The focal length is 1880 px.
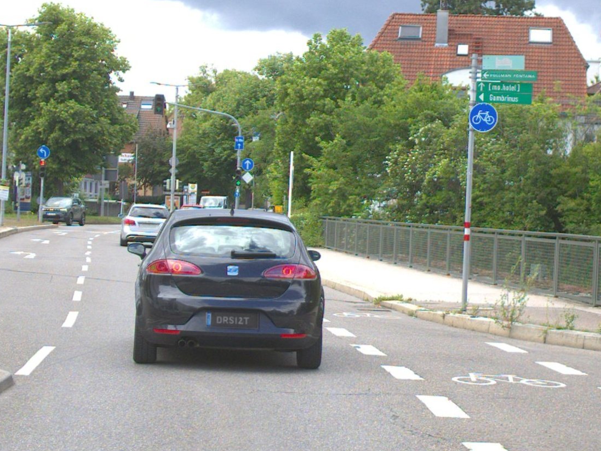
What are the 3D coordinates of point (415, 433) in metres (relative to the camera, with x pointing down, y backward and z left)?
(1.39, -12.62, -0.77)

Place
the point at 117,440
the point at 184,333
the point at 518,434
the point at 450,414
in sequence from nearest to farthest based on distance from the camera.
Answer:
the point at 117,440 → the point at 518,434 → the point at 450,414 → the point at 184,333

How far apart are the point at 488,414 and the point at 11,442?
4127mm

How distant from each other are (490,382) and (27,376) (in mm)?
4248

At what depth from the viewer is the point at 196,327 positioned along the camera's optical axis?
15968 millimetres

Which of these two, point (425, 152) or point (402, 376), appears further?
point (425, 152)

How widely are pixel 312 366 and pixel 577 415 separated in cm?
278

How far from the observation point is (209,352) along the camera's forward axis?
53.0ft

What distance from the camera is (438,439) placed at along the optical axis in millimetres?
12493

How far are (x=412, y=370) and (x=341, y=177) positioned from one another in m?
48.0

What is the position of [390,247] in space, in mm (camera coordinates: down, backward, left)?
(618, -53251, -2557)

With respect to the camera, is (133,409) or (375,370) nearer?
(133,409)

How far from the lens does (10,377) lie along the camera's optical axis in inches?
574

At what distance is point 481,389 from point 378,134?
157 feet

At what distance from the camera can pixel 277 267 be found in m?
16.2

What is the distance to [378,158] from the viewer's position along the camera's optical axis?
216 ft

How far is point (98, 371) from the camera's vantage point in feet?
54.0

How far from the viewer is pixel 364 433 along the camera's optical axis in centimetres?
1246

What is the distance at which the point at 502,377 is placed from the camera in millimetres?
17475

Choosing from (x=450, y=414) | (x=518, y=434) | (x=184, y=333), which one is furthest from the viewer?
(x=184, y=333)

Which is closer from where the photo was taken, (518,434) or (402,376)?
(518,434)

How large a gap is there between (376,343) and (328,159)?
146 feet

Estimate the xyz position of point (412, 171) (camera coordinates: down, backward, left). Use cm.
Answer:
(-179, -6233, -372)
